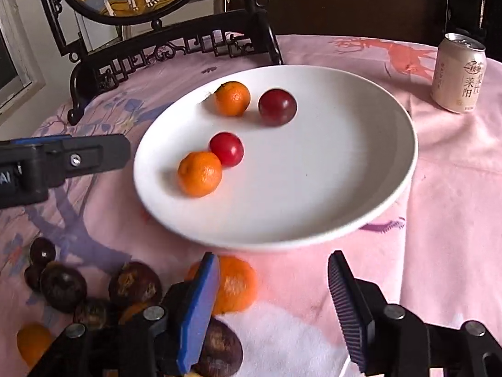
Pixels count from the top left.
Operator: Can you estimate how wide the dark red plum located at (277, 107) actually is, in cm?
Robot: 3.8 cm
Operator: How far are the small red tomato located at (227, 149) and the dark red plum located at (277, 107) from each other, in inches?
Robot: 2.7 in
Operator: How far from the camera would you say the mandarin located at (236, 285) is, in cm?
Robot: 14.7 cm
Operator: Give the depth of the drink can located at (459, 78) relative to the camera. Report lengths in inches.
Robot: 10.1 in
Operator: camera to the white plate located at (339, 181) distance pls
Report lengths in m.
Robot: 0.228 m
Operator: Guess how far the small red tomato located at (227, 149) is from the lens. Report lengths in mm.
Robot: 235 mm
